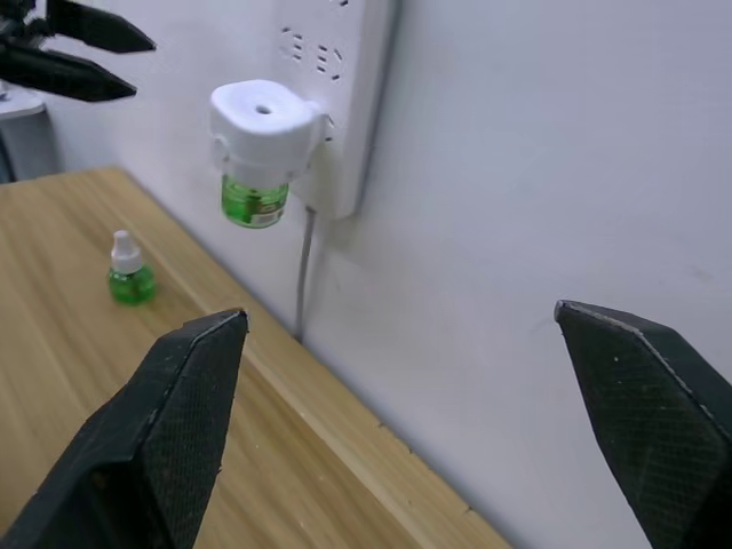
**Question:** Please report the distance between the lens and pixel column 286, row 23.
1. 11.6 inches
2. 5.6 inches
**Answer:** 1

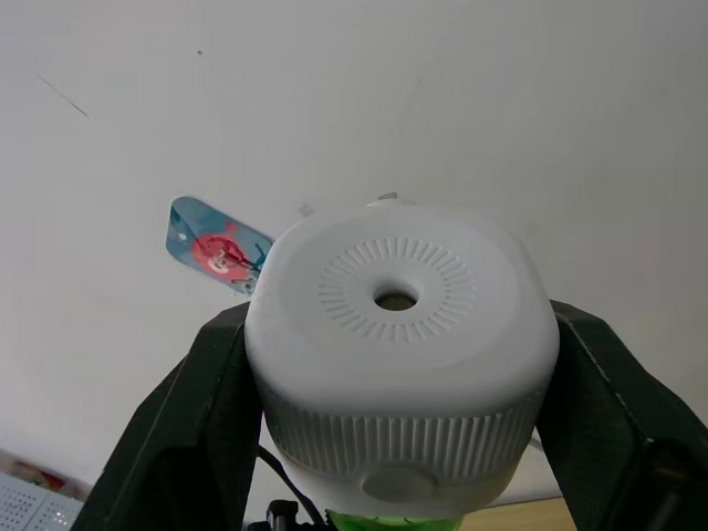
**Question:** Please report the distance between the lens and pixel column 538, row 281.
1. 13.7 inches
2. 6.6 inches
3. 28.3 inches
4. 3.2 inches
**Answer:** 4

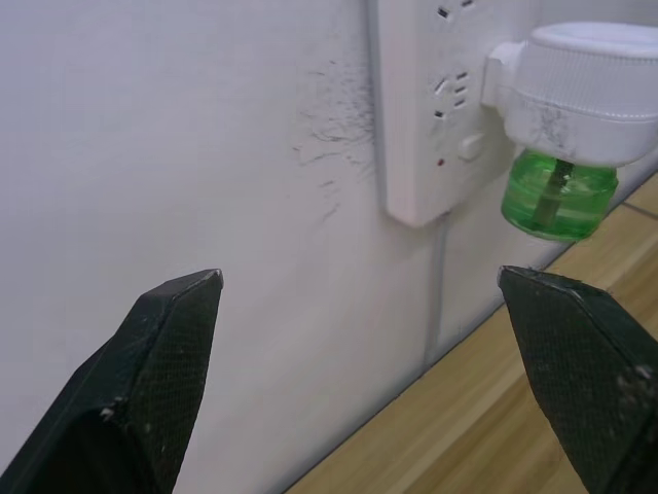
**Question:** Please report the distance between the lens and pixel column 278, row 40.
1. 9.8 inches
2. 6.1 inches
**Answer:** 2

